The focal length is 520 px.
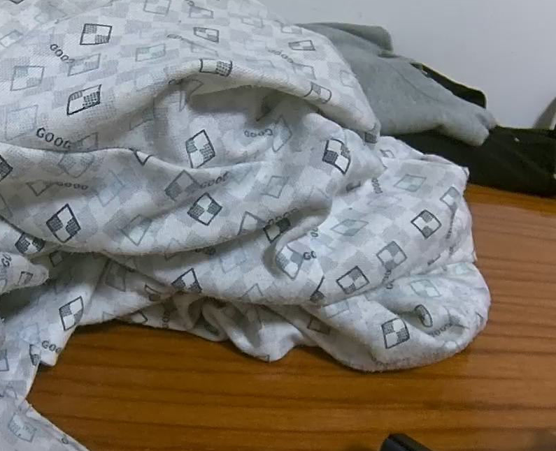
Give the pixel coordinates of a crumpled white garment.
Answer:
(157,209)

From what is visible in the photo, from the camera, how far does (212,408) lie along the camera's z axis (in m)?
0.175

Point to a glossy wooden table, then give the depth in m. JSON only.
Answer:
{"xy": [268, 419], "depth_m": 0.172}

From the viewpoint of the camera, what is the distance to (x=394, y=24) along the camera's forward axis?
699 millimetres

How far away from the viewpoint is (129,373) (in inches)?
7.37

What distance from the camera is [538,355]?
207 mm

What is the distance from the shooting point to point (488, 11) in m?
0.685

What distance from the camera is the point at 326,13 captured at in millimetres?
683
